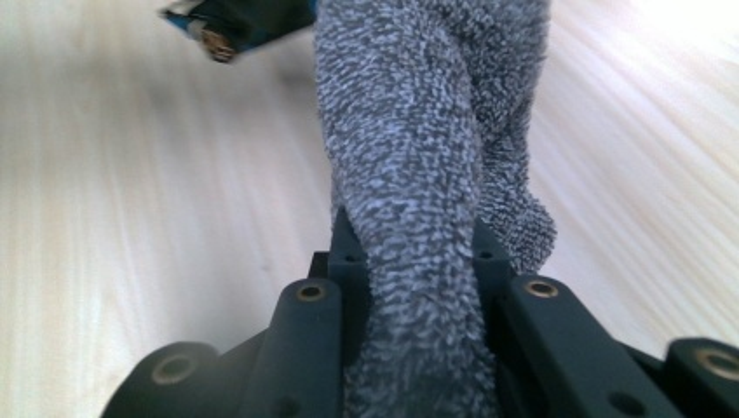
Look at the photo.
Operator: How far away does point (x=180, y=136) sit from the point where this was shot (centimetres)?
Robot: Depth: 23.2 cm.
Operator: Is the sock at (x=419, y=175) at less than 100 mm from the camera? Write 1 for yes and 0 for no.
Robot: 1
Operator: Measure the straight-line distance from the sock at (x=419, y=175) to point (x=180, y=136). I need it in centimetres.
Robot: approx 20.1 cm
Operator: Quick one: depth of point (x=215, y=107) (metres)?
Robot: Roughly 0.239 m from the viewpoint.
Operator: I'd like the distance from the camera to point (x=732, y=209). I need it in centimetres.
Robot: Approximately 17.0 cm.
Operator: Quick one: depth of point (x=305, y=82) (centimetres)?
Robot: Depth: 23.9 cm.
